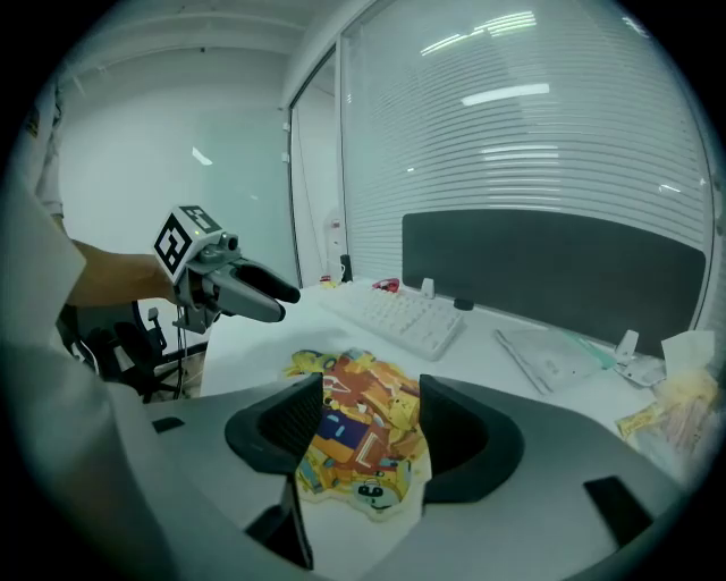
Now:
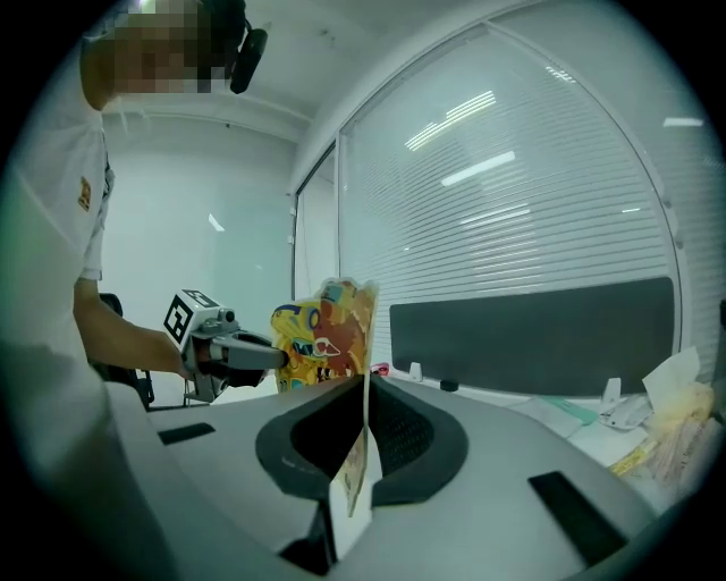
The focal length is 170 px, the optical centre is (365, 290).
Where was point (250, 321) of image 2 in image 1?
[250, 251]
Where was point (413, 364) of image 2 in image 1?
[425, 280]
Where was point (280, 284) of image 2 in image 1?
[276, 205]
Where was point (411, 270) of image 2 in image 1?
[428, 178]
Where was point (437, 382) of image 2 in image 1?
[450, 301]
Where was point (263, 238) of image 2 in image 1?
[255, 161]
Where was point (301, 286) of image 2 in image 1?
[299, 206]
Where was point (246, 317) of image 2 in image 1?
[246, 247]
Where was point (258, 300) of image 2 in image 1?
[255, 228]
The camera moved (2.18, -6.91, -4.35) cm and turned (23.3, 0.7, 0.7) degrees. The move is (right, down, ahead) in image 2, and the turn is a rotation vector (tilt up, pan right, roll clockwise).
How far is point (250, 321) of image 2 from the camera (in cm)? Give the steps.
Match in image 1: (250, 251)
Lens distortion: too large to triangulate
Estimated depth ~ 141.3 cm
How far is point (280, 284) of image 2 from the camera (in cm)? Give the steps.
Match in image 1: (276, 205)
Lens distortion: too large to triangulate
Estimated depth ~ 161.7 cm
